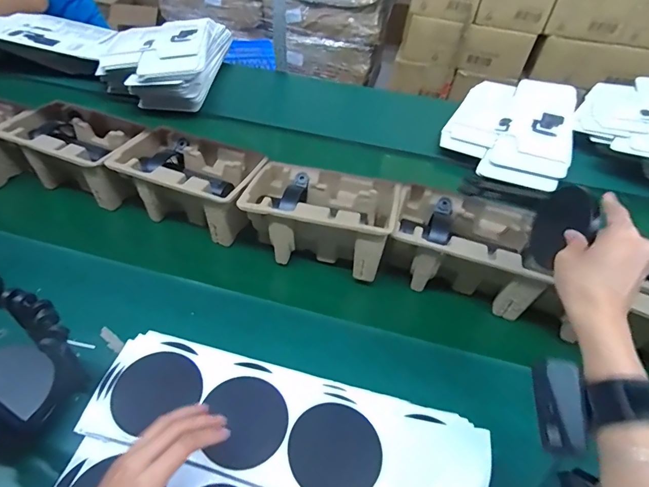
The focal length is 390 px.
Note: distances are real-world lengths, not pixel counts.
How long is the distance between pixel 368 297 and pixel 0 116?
2.403ft

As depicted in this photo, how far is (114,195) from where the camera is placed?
26.47 inches

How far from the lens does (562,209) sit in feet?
1.560

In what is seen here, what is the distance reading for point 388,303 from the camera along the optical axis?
0.643 metres

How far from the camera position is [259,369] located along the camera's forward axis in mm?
467

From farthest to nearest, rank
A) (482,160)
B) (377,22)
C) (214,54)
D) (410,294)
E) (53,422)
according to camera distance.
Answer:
(377,22) → (214,54) → (482,160) → (410,294) → (53,422)

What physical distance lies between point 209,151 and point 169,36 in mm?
586

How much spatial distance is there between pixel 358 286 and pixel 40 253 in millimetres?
504

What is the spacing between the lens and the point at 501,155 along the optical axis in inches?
34.92

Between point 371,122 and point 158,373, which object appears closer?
point 158,373

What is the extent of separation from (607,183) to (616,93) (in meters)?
0.422

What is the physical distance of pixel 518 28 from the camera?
157.1cm

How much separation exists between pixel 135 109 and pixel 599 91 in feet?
4.355

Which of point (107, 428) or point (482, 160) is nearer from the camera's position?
point (107, 428)

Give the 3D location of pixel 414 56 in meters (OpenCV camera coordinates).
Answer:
(0.386, -0.806, 1.710)

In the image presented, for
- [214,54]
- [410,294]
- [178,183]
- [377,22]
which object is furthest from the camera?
[377,22]

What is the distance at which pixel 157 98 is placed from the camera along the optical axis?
3.078ft

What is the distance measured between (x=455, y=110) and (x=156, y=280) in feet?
2.739

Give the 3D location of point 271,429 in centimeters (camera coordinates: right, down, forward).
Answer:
(-5.7, 19.5, 41.0)

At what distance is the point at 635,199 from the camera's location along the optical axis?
909mm

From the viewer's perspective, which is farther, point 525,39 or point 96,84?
point 525,39

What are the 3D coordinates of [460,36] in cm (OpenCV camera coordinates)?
(54.8, -84.0, 162.6)

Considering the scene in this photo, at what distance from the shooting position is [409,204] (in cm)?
64.8
